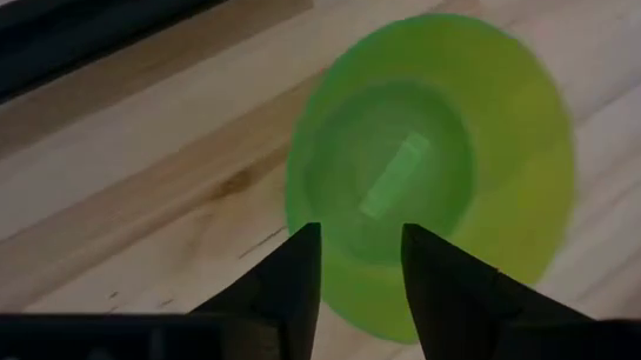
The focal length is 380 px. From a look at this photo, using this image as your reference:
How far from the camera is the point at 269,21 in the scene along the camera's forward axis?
15.4cm

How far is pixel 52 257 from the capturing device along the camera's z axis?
5.63 inches

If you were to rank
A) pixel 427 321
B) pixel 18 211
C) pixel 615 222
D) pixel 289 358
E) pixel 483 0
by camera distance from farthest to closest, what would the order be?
pixel 615 222
pixel 483 0
pixel 18 211
pixel 427 321
pixel 289 358

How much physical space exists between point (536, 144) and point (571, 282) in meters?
0.106

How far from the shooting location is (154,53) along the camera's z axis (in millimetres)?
144

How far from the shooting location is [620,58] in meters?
0.204

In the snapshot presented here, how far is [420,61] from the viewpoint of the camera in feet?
0.531

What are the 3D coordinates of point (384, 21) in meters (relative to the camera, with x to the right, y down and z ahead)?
(0.028, -0.070, 0.166)

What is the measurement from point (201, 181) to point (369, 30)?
0.315 feet

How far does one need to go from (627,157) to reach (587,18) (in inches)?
3.26

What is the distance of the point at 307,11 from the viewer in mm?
157

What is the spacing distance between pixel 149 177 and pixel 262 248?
2.10 inches

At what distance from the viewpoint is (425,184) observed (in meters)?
0.177

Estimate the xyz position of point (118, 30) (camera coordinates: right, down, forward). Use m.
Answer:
(-0.072, -0.053, 0.136)

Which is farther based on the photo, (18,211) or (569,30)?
(569,30)

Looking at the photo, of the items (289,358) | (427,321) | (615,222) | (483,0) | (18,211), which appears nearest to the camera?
(289,358)

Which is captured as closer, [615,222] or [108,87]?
[108,87]

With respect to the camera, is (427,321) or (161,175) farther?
(161,175)

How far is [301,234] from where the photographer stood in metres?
0.097

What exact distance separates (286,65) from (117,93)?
0.213ft

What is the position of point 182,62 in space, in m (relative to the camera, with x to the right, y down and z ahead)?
(-0.053, -0.045, 0.147)

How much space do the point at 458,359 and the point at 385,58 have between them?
121 millimetres

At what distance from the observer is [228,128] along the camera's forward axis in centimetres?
15.4
